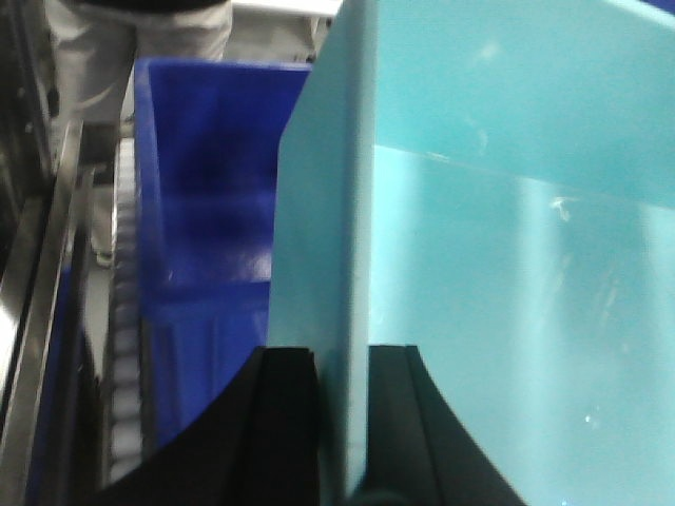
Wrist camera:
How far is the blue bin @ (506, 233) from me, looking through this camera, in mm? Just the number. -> 234
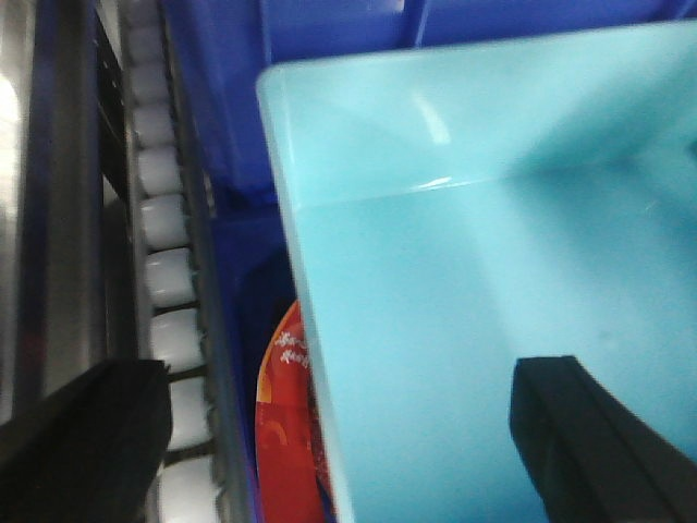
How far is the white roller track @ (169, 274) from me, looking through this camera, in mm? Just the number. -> 298
